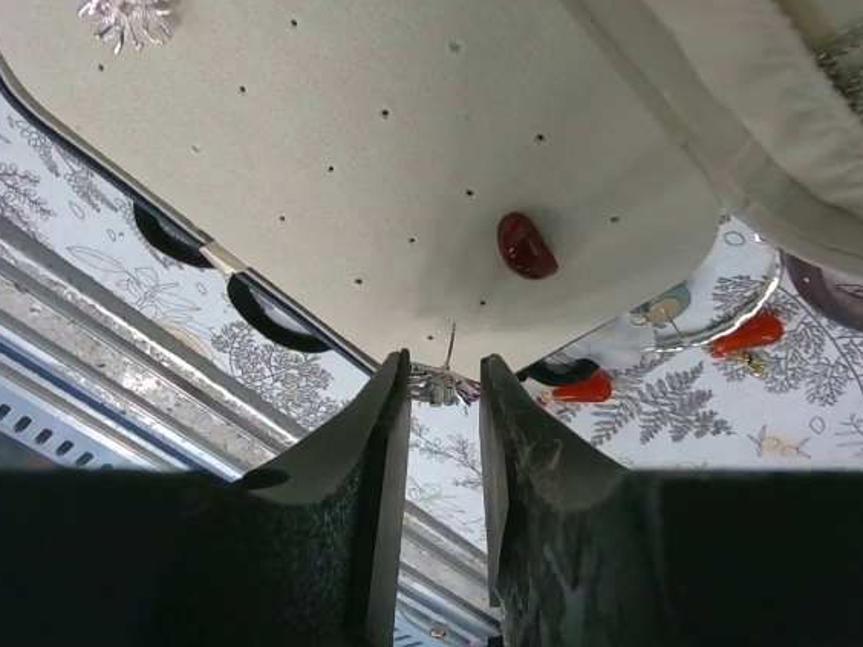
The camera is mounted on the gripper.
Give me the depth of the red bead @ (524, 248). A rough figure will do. 14 centimetres
